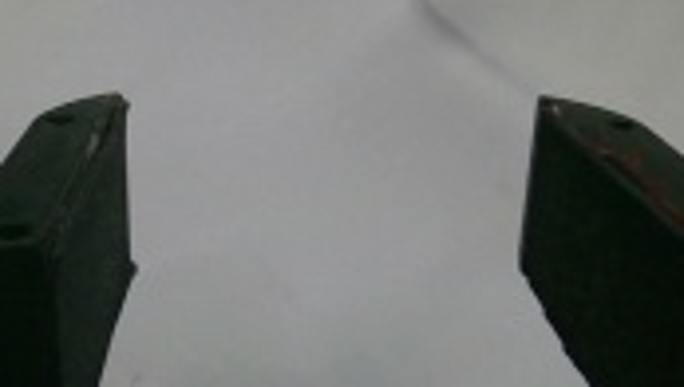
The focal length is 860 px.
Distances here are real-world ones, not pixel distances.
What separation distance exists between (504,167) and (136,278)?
9.8 cm

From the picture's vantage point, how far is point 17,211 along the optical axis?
0.244 feet

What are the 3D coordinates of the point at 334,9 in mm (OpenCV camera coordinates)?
(-3, -56, 259)

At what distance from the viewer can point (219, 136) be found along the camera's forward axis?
22.0cm

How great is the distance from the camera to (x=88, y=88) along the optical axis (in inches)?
8.81

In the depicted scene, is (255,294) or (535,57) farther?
(535,57)

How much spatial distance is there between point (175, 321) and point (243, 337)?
15mm

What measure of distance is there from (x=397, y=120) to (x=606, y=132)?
13.9 cm

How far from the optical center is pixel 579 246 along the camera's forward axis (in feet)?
0.308

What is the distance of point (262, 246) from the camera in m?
0.200

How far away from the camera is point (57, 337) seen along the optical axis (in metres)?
0.072

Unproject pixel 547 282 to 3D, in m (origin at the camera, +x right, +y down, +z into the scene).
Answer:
(0.023, 0.010, 0.102)

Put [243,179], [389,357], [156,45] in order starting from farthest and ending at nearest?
[156,45], [243,179], [389,357]

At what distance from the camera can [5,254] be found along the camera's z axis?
69 mm

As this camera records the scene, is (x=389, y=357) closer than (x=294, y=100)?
Yes

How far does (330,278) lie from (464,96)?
74mm

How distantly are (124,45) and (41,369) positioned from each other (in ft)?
0.582

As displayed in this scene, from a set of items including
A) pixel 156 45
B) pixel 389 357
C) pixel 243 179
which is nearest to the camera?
pixel 389 357

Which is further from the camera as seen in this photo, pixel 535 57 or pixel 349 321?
pixel 535 57

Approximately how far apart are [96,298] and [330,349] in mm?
105

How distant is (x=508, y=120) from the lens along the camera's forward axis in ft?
0.780

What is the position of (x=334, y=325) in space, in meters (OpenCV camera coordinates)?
(-0.002, 0.028, 0.190)

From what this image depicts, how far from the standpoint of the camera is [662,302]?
0.081 metres
